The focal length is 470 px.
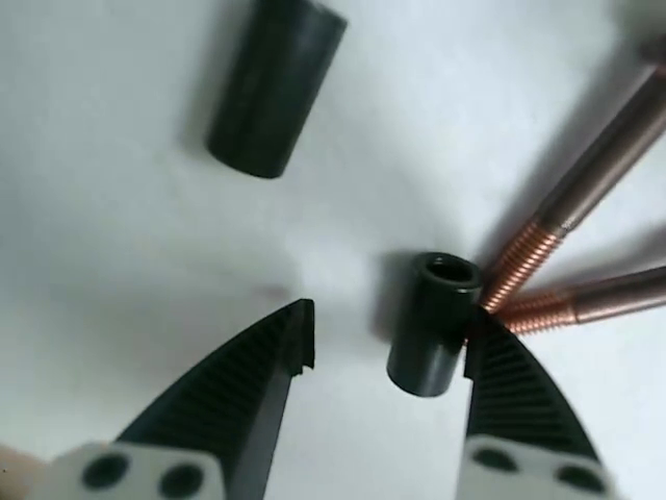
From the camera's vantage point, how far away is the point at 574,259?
0.398 ft

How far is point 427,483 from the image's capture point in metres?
0.168

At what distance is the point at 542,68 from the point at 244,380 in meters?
0.089

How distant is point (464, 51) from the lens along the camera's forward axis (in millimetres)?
97

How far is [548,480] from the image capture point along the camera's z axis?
73mm

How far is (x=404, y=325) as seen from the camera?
0.124 m

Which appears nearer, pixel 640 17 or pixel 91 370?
pixel 640 17

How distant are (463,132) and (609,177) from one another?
0.034 meters

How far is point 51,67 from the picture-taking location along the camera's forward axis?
9.3 cm

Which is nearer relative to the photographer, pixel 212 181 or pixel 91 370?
pixel 212 181

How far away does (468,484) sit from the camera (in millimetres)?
73

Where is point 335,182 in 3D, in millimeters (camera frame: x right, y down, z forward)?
(-2, -16, 109)

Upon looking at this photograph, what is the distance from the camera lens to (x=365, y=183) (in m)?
0.109

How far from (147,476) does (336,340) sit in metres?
0.070

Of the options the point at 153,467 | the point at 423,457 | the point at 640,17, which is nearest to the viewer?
the point at 153,467

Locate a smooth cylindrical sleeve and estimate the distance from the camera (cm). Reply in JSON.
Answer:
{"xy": [432, 328], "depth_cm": 11.9}

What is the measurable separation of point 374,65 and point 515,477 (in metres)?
0.080

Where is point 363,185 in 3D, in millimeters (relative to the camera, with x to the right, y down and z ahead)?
(5, -15, 110)
